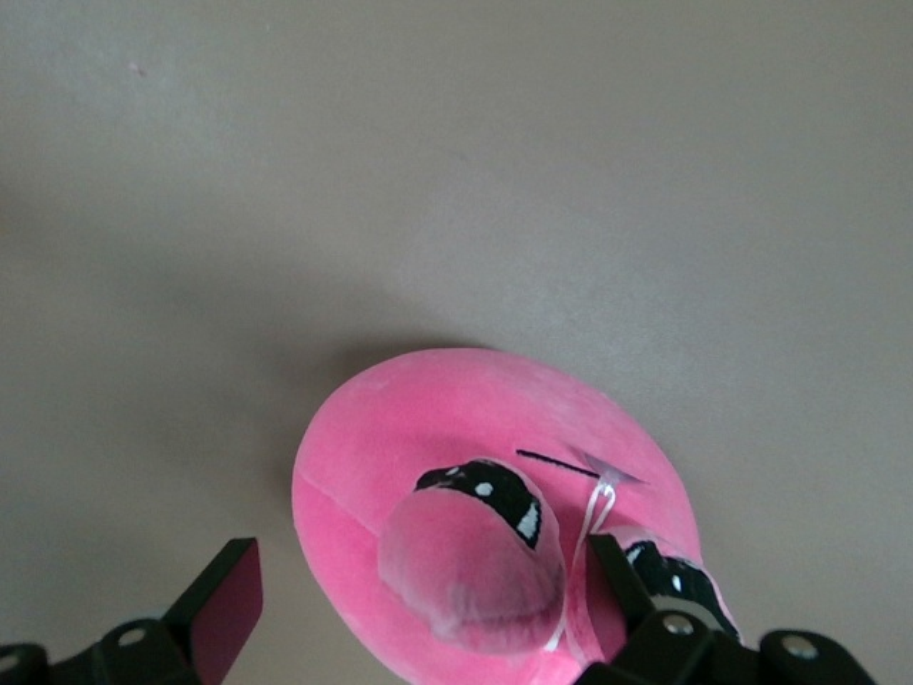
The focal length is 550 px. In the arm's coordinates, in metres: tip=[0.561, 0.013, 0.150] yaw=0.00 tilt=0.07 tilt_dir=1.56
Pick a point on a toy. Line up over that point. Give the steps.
Toy: pixel (471, 471)
Going straight down, the gripper lands at: (423, 545)
Error right in the image: about 0.014 m
Error up in the image: about 0.021 m
Image right, in the arm's axes = (cos(yaw), sin(yaw)) = (cos(0.00), sin(0.00)) = (1.000, 0.000)
Image up, in the arm's axes = (-sin(yaw), cos(yaw)) = (0.000, 1.000)
Move = error right * image right + error up * image up = 0.014 * (1.000, 0.000) + 0.021 * (0.000, 1.000) = (0.014, 0.021) m
Goal = tip + move = (0.561, 0.013) + (0.014, 0.021) = (0.575, 0.034) m
Length of the move = sqrt(0.014^2 + 0.021^2) = 0.025 m
Already lined up (within 0.02 m)? 0.025 >= 0.02, so no
